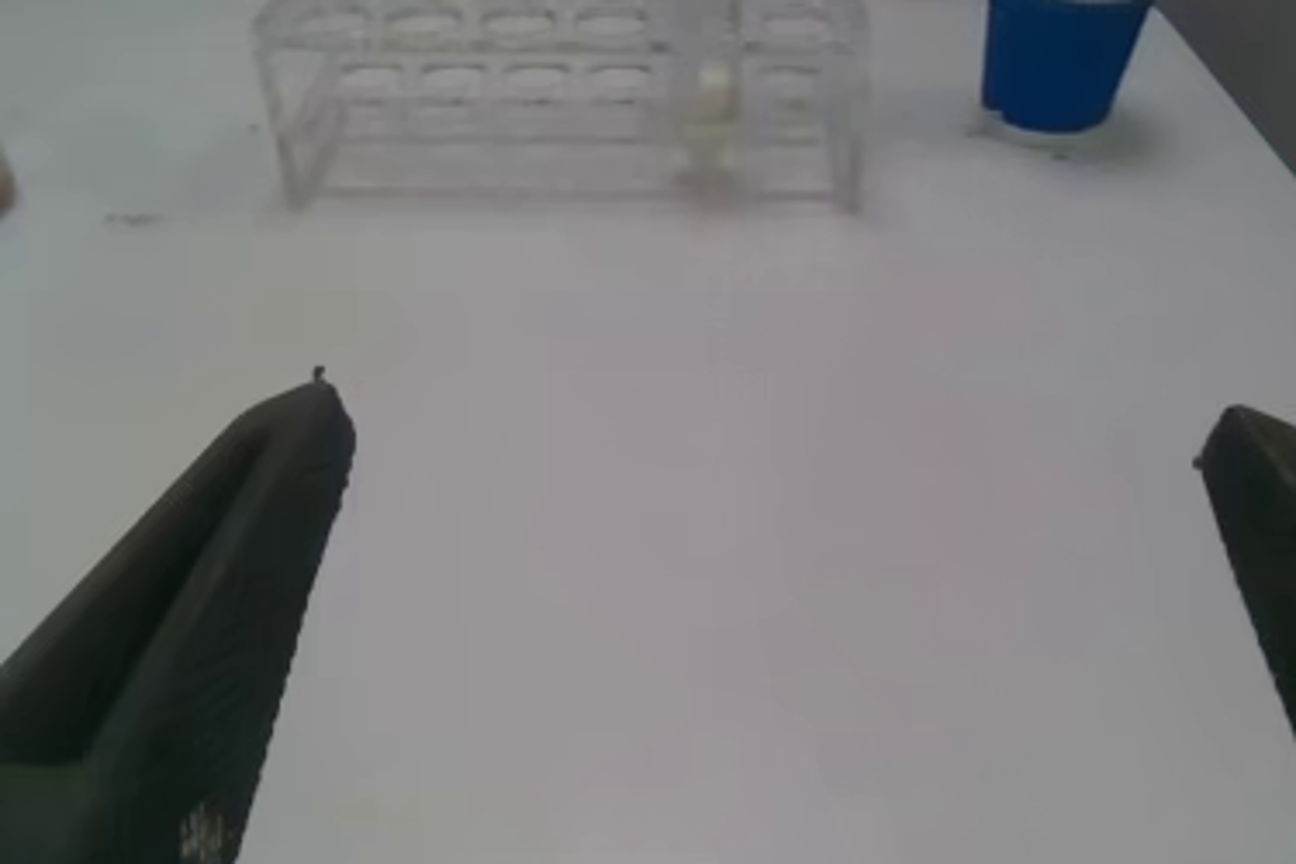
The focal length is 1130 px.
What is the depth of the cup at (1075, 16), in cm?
46.8
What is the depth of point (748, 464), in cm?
35.6
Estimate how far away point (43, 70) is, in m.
0.566
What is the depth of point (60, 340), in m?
0.403
